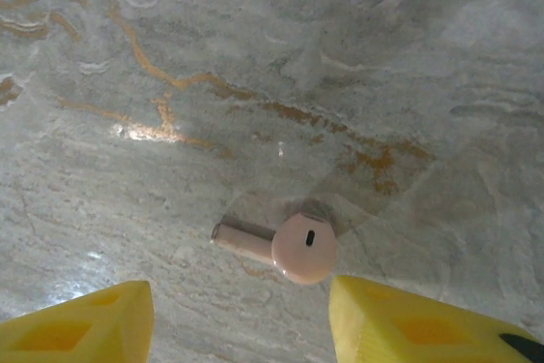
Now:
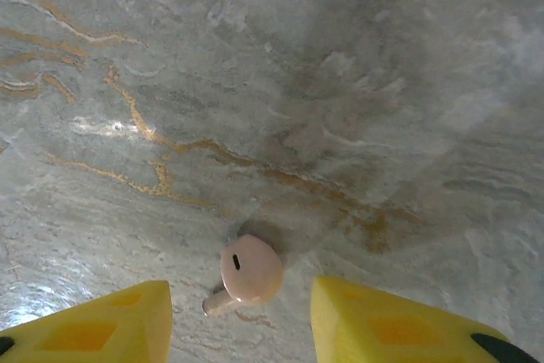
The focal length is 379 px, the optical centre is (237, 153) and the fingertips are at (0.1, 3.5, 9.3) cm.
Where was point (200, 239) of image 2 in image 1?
[204, 184]
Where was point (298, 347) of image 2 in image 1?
[307, 306]
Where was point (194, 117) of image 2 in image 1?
[193, 49]
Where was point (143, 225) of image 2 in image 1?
[148, 170]
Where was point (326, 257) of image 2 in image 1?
[331, 200]
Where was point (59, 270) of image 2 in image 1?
[72, 222]
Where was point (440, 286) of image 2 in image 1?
[454, 231]
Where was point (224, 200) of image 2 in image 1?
[225, 139]
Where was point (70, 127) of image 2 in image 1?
[76, 67]
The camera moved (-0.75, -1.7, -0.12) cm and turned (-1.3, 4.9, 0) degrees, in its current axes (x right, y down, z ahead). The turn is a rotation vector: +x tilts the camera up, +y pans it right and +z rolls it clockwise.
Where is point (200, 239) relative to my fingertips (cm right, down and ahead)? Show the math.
In image 1: (204, 184)
Lens distortion: small
With the camera's turn undone = (204, 184) rotated by (1.3, -4.9, 0) degrees = (171, 176)
Disparity in y = 176 - 239 = -63 px
Pixels from centre = 176 - 153 = 23 px
Depth = (focal length * move down - pixels from centre * move ahead) / disparity = (379 * (-1.7) - 23 * (-0.12)) / (-63) = (-644.3 - (-2.76)) / (-63) = -641.54 / (-63) = 10.2 cm
Right of the camera = (x - centre x) * depth / focal length = (200 - 237) * 10.2 / 379 = -1.0 cm
Down from the camera = (y - centre y) * depth / focal length = (239 - 153) * 10.2 / 379 = 2.3 cm
Offset = (right, down, depth) - fingertips = (-1.0, 2.3, 10.2) - (0.1, 3.5, 9.3) = (-1.1, -1.2, 0.9) cm
Is that point where the fingertips would close? maybe
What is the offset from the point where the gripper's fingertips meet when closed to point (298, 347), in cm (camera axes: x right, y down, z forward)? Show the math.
In image 1: (307, 306)
Lens distortion: small
With the camera's turn undone = (307, 306) rotated by (1.3, -4.9, 0) degrees = (273, 294)
Disparity in y = 294 - 347 = -53 px
Pixels from centre = 294 - 153 = 141 px
Depth = (focal length * move down - pixels from centre * move ahead) / disparity = (379 * (-1.7) - 141 * (-0.12)) / (-53) = (-644.3 - (-16.92)) / (-53) = -627.38 / (-53) = 11.8 cm
Right of the camera = (x - centre x) * depth / focal length = (298 - 237) * 11.8 / 379 = 1.9 cm
Down from the camera = (y - centre y) * depth / focal length = (347 - 153) * 11.8 / 379 = 6.0 cm
Offset = (right, down, depth) - fingertips = (1.9, 6.0, 11.8) - (0.1, 3.5, 9.3) = (1.8, 2.5, 2.5) cm
Is that point where the fingertips would close? no
